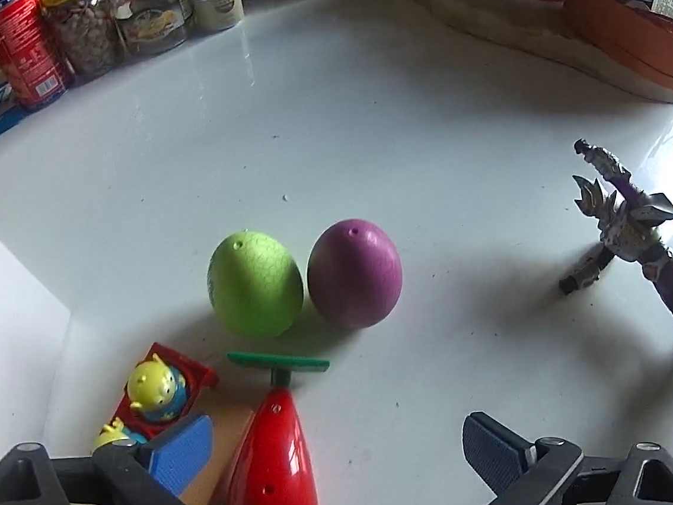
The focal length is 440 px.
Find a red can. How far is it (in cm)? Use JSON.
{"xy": [26, 47], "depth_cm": 30.3}
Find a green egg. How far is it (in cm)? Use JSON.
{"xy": [255, 285], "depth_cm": 19.1}
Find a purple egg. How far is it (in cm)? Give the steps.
Pixel: (355, 273)
Opposite edges: (307, 274), (402, 274)
Size in the image = 402 - 307 = 95 px
Real size ≈ 4.4 cm
Distance = focal length · real size / size in the image = 440 · 4.4 / 95 = 20.4 cm
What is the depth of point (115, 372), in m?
0.234
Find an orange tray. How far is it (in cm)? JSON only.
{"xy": [640, 41], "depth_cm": 28.1}
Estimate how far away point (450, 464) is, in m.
0.205
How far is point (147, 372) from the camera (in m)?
0.188
